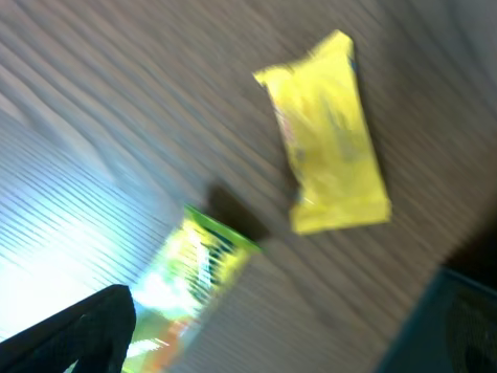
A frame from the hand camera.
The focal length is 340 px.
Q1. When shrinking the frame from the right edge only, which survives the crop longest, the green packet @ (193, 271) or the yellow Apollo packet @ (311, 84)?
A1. the green packet

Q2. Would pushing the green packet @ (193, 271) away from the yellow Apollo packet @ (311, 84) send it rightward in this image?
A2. no

